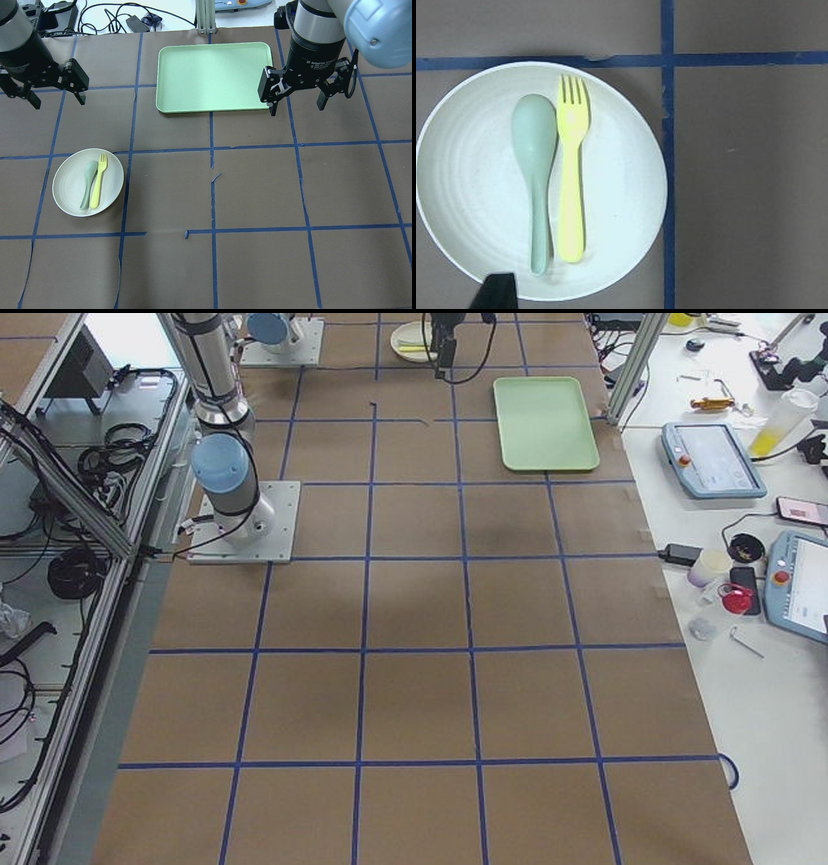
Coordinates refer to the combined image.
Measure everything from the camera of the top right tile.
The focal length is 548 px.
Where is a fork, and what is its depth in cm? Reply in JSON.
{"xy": [569, 180], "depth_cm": 44.1}
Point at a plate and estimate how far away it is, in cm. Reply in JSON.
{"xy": [468, 192], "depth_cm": 45.9}
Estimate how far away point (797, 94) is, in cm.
42.8
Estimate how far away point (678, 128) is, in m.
0.44
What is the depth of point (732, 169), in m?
0.45
